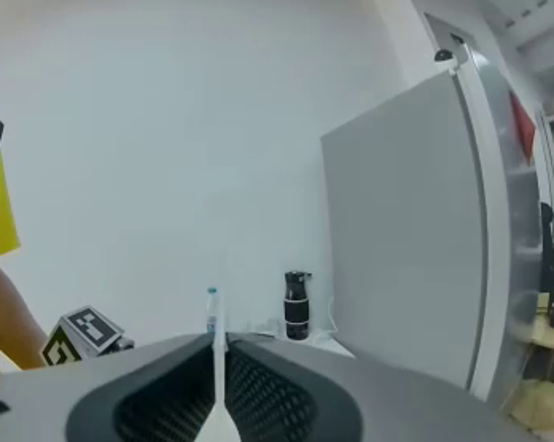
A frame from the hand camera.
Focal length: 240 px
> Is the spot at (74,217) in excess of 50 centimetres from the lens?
yes
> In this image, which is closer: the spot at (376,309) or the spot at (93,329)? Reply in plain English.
Going with the spot at (93,329).
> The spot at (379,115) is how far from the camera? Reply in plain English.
63.3 centimetres from the camera.
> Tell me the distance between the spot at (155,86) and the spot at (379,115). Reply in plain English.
That's roughly 81.4 centimetres.
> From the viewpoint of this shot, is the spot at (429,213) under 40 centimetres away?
no
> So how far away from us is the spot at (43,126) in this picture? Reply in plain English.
It's about 65.3 centimetres away.
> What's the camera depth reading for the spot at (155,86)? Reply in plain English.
Close to 79.7 centimetres.
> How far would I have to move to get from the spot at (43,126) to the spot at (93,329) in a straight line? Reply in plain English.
Approximately 99.8 centimetres.
